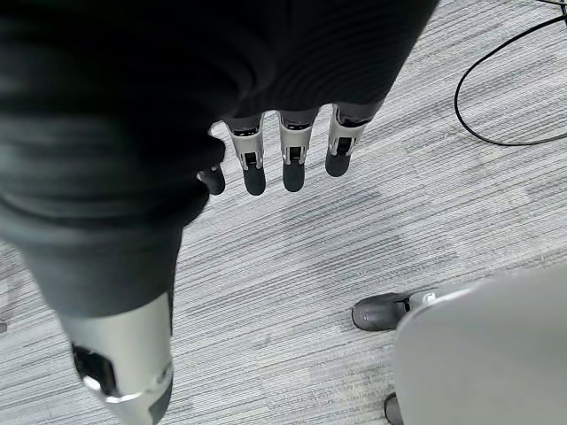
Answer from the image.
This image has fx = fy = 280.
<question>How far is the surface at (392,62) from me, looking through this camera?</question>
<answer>8.0 cm.</answer>
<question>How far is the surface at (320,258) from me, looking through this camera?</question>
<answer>60.8 cm.</answer>
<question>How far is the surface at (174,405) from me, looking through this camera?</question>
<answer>64.3 cm.</answer>
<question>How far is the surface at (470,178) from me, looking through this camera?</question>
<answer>56.7 cm.</answer>
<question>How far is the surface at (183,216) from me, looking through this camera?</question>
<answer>7.1 cm.</answer>
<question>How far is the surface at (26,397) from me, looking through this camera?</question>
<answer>73.6 cm.</answer>
